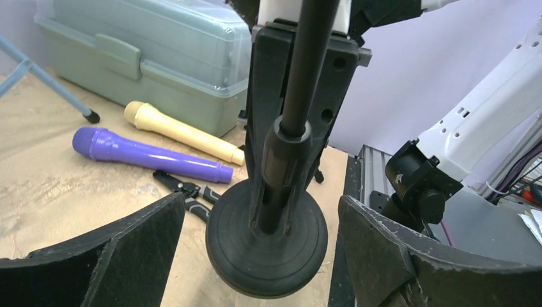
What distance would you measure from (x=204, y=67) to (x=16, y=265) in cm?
43.8

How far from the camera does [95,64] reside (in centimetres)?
51.7

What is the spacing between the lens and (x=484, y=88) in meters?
0.321

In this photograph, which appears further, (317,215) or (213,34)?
(213,34)

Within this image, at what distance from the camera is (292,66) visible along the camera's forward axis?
101 millimetres

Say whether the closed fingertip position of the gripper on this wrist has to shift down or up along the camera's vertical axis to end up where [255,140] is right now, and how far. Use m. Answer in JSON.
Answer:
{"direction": "up", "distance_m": 0.034}

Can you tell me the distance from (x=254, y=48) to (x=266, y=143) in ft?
0.266

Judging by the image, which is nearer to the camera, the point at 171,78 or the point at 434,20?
the point at 171,78

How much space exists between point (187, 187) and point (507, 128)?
415 mm

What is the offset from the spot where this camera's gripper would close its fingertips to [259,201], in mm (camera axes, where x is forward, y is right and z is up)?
(34, -2, -7)

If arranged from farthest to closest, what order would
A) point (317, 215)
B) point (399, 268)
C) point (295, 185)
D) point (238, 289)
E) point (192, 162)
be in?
point (192, 162) → point (317, 215) → point (238, 289) → point (295, 185) → point (399, 268)

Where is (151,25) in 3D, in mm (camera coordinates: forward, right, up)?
(456, -205, 215)

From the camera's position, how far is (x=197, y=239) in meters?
0.349

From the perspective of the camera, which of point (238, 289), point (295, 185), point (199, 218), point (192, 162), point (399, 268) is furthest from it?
point (192, 162)

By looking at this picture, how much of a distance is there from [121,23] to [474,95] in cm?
54.8

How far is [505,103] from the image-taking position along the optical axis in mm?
304

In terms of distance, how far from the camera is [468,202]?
592 mm

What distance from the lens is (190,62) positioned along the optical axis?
460 millimetres

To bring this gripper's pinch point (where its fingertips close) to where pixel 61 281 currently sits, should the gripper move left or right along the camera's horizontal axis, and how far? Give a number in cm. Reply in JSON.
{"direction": "left", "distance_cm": 4.1}

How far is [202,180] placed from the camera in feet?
1.425

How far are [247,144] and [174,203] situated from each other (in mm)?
88

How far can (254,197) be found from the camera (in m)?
0.187

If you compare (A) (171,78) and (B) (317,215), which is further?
(A) (171,78)

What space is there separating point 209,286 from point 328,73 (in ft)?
0.848

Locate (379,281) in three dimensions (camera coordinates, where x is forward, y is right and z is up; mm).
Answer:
(92, 35, -43)

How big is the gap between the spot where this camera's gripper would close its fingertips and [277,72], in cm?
7.9

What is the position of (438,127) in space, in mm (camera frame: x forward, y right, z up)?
(356, 213, 35)
